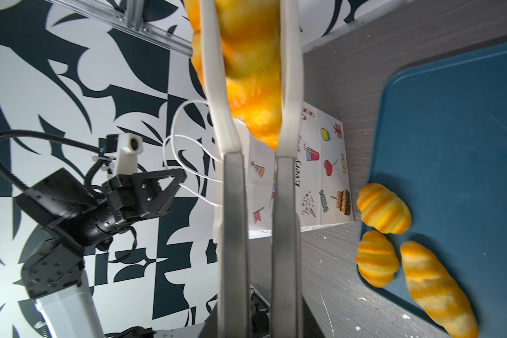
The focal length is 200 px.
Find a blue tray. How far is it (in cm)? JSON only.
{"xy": [468, 151], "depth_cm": 29.0}
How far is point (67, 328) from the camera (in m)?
0.317
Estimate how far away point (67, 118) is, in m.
0.547
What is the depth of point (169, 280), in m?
0.762
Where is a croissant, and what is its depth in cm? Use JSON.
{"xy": [436, 291], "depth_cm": 28.8}
